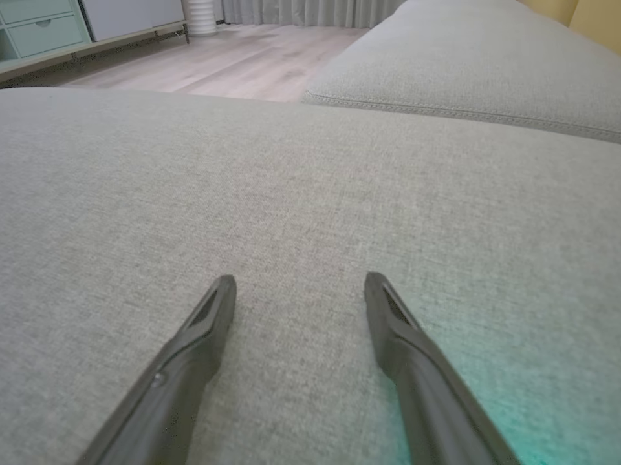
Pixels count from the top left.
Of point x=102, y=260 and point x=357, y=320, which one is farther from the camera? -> point x=102, y=260
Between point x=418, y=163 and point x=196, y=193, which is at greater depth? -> point x=418, y=163
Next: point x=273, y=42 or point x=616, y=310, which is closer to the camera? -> point x=616, y=310
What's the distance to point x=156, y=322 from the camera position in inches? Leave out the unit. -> 3.9
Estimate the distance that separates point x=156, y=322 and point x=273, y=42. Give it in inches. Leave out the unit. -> 118.8
